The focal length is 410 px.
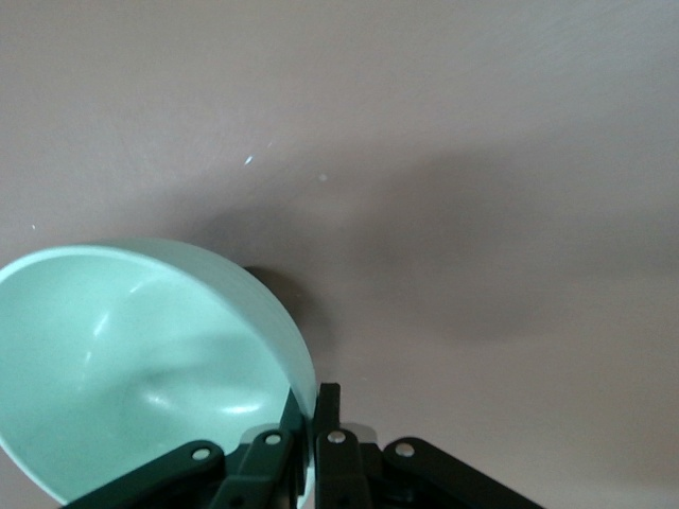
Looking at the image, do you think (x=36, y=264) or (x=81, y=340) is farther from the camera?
(x=81, y=340)

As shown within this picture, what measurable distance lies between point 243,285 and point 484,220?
176 mm

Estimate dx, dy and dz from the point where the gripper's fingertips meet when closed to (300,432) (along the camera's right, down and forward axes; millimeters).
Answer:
(-2, -5, -36)

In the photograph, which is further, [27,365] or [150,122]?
[150,122]

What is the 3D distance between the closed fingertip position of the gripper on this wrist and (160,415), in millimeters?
92

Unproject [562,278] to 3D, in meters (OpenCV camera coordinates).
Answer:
(0.144, 0.014, 0.266)

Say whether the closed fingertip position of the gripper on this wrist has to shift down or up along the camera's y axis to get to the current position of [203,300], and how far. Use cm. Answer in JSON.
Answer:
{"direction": "up", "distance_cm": 3.8}

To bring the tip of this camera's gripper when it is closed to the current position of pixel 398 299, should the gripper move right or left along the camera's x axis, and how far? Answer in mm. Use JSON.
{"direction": "right", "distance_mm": 51}

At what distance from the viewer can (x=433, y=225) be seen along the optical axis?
273 millimetres

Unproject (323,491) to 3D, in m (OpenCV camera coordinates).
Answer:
(-0.004, 0.051, 0.088)

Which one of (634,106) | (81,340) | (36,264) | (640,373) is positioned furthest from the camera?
(640,373)

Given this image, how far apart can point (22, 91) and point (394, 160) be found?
289mm

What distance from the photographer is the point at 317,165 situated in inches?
10.96

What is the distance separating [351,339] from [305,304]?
45 mm

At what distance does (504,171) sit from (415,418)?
203 mm

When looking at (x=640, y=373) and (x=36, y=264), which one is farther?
(x=640, y=373)

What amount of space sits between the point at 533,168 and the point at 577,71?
5.5 cm

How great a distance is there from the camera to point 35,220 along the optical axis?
34.4 cm

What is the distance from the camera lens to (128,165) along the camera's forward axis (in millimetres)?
308

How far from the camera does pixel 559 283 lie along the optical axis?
26.7cm

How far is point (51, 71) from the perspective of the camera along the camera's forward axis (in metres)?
0.299

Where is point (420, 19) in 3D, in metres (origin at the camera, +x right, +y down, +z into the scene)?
(0.045, -0.136, 0.233)

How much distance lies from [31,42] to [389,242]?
301 millimetres

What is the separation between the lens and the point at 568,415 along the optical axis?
0.297 metres

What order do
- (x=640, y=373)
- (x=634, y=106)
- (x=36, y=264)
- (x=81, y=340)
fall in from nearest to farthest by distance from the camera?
(x=36, y=264), (x=81, y=340), (x=634, y=106), (x=640, y=373)

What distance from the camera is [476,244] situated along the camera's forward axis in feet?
0.888

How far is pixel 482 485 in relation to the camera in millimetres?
95
